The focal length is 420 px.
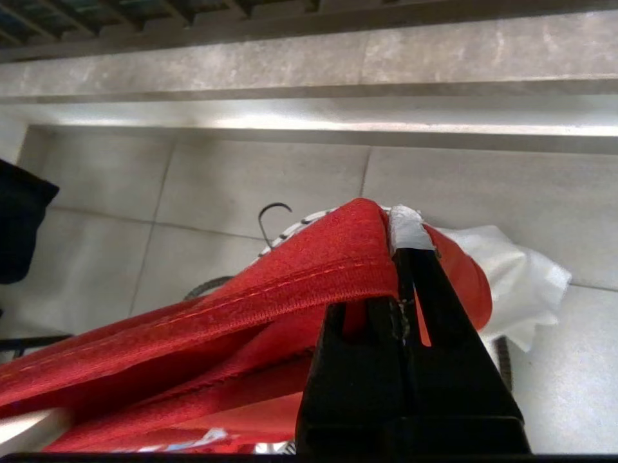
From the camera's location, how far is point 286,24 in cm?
67.3

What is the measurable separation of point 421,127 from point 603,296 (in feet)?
1.416

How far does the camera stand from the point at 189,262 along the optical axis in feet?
3.624

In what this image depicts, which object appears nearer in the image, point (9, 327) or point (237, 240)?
point (237, 240)

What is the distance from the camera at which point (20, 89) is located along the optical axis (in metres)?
1.119

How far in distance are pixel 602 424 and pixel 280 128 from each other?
82.9cm

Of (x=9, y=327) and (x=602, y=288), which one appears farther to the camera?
(x=9, y=327)

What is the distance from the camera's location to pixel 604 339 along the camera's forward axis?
0.637 metres

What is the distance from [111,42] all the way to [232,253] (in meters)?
0.515

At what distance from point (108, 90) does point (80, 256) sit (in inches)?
23.62

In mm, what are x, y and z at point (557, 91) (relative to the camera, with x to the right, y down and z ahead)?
(326, -184, 516)

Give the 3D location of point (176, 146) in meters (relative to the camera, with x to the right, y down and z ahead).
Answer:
(-0.364, -0.236, 1.198)

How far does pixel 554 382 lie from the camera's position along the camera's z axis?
2.166 feet

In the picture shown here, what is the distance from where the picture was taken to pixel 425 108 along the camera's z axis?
692 millimetres

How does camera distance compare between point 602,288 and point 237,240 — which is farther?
point 237,240

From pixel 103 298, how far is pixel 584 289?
1.202 m

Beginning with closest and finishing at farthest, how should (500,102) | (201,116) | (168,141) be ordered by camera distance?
1. (500,102)
2. (201,116)
3. (168,141)

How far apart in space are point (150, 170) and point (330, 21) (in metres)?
0.784

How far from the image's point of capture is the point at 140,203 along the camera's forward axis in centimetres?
123.6

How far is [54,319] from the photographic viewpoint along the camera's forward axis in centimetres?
133.5

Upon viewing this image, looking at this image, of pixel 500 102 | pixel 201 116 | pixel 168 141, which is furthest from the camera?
pixel 168 141

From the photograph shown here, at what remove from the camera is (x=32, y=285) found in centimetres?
142.1

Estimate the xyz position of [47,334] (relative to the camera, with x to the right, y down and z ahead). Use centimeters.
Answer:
(-78.8, 31.2, 133.4)
